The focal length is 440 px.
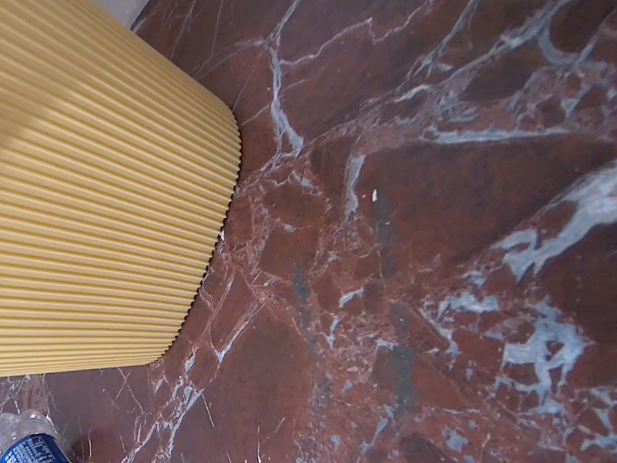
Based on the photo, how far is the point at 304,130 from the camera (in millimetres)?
273

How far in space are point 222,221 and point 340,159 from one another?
0.084m

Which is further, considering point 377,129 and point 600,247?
point 377,129

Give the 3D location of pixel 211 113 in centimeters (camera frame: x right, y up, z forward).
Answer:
(-6.2, 6.8, 27.4)

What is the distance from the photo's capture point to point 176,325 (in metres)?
0.287

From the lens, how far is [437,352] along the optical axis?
8.27 inches

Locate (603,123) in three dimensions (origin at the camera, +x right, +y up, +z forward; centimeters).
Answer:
(10.2, 3.5, 20.2)

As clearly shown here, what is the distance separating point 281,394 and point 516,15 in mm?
195

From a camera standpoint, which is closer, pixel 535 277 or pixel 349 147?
pixel 535 277

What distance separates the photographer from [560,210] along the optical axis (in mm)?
202

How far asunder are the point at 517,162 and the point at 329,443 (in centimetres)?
14.4

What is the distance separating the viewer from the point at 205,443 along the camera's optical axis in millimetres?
262

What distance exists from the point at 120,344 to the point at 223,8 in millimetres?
238

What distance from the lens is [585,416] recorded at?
0.596 feet

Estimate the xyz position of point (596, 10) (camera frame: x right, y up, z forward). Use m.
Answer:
(0.102, 0.076, 0.213)

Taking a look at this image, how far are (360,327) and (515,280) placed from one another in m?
0.065

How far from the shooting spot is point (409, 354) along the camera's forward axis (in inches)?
8.48

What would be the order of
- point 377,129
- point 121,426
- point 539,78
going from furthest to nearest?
point 121,426 > point 377,129 > point 539,78

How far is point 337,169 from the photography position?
0.256m

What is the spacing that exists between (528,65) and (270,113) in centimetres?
13.1

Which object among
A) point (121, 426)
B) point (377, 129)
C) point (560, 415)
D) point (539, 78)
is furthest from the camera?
point (121, 426)

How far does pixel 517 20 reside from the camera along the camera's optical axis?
0.227m
